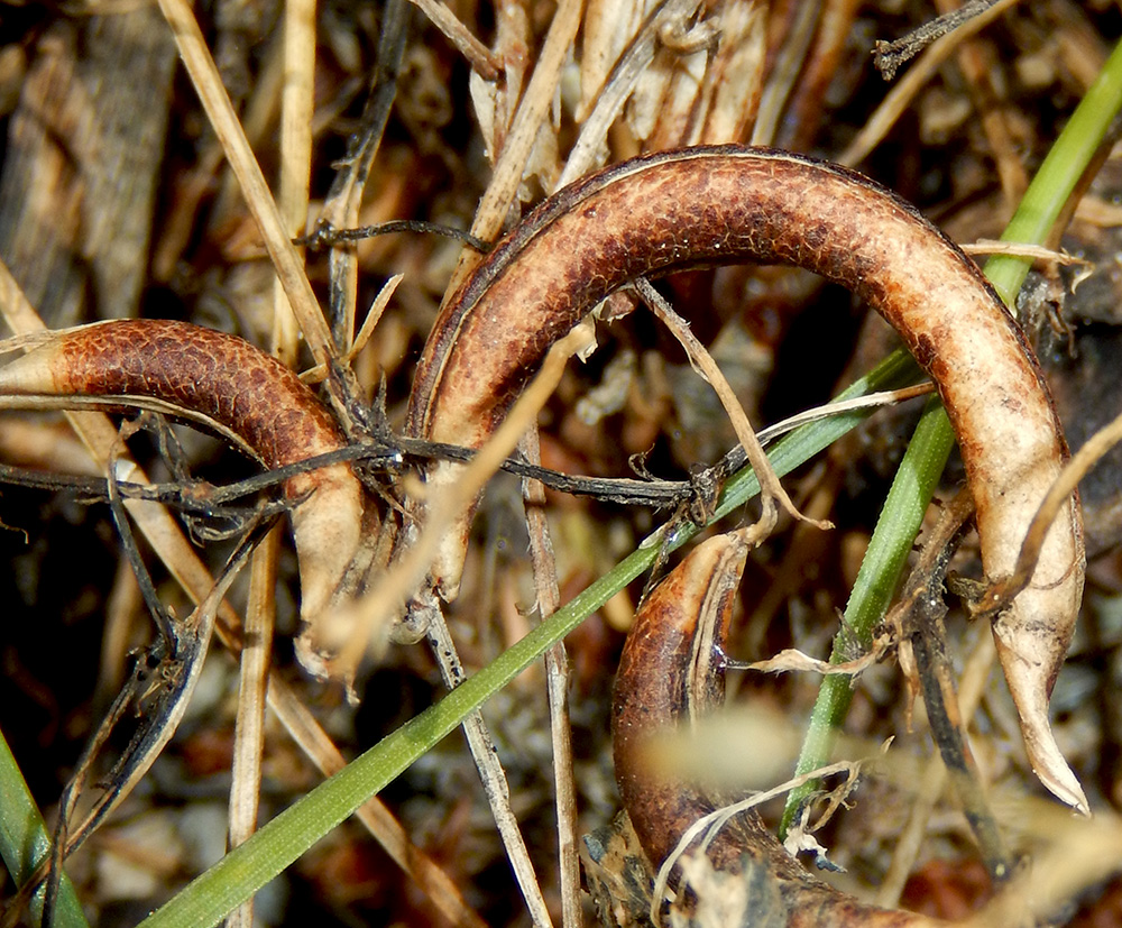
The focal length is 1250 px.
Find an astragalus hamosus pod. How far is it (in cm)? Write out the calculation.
Position in the image: (829, 247)
Opposite edges: (521, 224), (1076, 505)
Size in pixels = √((1076 − 521)² + (505 − 224)²) = 622 px
True size ≈ 2.2 cm
Distance = focal length × true size ÷ size in pixels = 1250 × 2.2 ÷ 622 = 4.4 cm
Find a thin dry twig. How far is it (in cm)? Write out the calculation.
Position in the image: (732, 411)
Opposite edges: (644, 278), (819, 527)
Size in pixels = √((819 − 644)² + (527 − 278)²) = 304 px
True size ≈ 1.1 cm
Distance = focal length × true size ÷ size in pixels = 1250 × 1.1 ÷ 304 = 4.5 cm
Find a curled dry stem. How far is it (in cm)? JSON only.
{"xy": [441, 521], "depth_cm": 3.4}
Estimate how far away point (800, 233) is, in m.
0.044
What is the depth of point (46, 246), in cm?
5.8
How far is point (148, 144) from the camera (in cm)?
5.9
